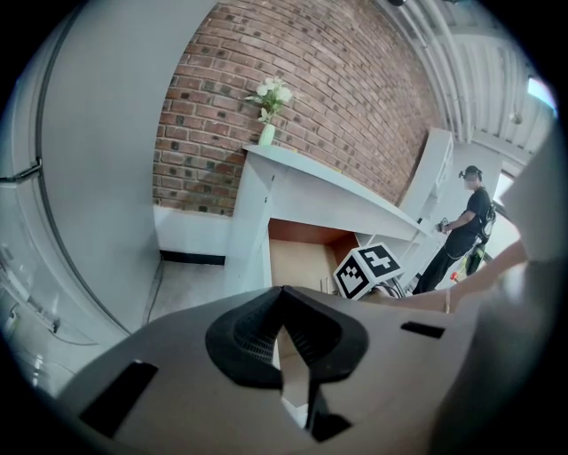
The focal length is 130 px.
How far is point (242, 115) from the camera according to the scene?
48.3 centimetres

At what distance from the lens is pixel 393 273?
0.148 m

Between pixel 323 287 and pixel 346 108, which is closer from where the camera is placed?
pixel 323 287

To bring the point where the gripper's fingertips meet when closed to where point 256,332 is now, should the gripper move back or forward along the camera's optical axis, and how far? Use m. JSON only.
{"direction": "back", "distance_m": 0.036}

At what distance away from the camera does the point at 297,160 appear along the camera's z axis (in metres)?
0.106

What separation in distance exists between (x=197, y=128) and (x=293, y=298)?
27.85 inches

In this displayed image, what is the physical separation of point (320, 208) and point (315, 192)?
3.4 centimetres

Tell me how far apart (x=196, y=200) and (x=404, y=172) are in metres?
1.903

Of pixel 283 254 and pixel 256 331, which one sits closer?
pixel 256 331

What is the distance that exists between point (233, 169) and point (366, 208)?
0.598m

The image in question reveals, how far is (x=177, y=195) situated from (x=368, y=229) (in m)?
0.808

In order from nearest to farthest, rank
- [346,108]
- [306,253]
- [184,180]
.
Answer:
[306,253] → [184,180] → [346,108]

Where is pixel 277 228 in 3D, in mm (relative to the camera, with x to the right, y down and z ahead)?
(-15, 6, 333)

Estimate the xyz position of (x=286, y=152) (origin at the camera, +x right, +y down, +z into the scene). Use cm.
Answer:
(0.2, -6.3, 10.5)

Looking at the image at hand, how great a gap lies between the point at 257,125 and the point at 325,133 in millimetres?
383

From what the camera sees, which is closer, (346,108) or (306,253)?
(306,253)

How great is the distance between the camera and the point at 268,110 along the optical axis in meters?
0.450

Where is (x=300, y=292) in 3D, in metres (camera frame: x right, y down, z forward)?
(0.013, 0.051, 0.096)

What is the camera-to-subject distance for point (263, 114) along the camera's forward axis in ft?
1.499

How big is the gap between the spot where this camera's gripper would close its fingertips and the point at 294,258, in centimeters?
25.0

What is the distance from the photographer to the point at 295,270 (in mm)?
335

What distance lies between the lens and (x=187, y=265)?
725 mm

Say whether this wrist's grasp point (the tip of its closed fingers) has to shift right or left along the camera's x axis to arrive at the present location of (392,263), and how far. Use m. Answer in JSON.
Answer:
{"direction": "right", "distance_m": 0.152}

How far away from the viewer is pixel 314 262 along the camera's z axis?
0.376m

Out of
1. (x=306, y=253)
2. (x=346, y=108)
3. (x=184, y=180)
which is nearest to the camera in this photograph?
(x=306, y=253)

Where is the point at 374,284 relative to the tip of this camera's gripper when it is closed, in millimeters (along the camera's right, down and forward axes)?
(107, 21, 33)

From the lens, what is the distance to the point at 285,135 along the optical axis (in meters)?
0.599
